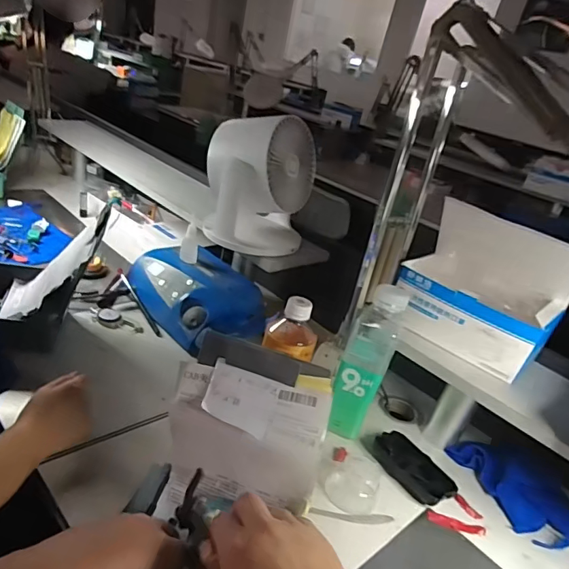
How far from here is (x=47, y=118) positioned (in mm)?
1459

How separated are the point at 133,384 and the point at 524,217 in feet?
6.380

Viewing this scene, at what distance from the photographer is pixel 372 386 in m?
0.613

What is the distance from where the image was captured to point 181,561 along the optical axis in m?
0.337

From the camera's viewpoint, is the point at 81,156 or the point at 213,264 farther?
the point at 81,156

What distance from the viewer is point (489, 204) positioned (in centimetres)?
221.3

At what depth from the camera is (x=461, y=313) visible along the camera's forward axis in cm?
63.1

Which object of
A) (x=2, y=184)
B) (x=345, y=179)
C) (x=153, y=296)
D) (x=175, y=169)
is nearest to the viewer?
(x=153, y=296)

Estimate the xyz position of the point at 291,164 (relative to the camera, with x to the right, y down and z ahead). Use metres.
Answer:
(0.007, -0.187, 0.798)

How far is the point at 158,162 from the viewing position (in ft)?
4.347

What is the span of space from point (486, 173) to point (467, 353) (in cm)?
177.5

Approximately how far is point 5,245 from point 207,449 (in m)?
0.746

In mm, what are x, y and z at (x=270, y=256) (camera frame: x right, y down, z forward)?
(-27, -44, 816)

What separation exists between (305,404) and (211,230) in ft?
1.607

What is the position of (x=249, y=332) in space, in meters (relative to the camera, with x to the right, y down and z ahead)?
(-0.063, 0.083, 0.806)

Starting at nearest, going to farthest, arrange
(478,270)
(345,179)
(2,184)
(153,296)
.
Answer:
1. (478,270)
2. (153,296)
3. (2,184)
4. (345,179)

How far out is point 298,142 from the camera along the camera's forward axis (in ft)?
2.639

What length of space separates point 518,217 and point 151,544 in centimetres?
218.1

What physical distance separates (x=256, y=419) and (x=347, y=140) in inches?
93.32

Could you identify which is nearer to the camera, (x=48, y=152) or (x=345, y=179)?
(x=48, y=152)

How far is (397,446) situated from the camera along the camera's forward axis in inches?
24.72

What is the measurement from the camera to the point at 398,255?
67.7 cm

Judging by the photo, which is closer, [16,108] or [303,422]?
[303,422]
